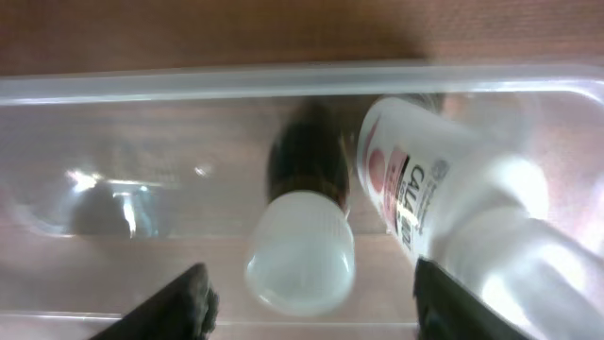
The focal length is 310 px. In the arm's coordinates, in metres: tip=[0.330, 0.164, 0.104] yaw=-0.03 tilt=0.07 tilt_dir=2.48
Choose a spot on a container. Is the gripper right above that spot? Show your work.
Container: at (164, 135)
Where the gripper would land: (310, 156)
Gap right in the picture ≈ -0.096 m
Gap up in the picture ≈ 0.012 m
Picture right, in the arm's axes = (cos(yaw), sin(yaw)) = (cos(-0.03), sin(-0.03)) = (1.000, -0.030)
Picture up, in the arm's axes = (-sin(yaw), cos(yaw)) = (0.030, 1.000)
Move = gap right · picture right + gap up · picture up = -0.096 · (1.000, -0.030) + 0.012 · (0.030, 1.000) = (-0.096, 0.015) m
Goal = tip + move = (0.330, 0.164) + (-0.096, 0.015) = (0.234, 0.179) m
Distance to move = √((-0.096)² + 0.015²) = 0.097 m
Lined up (within 0.02 m)? 0.097 ≥ 0.02, so no
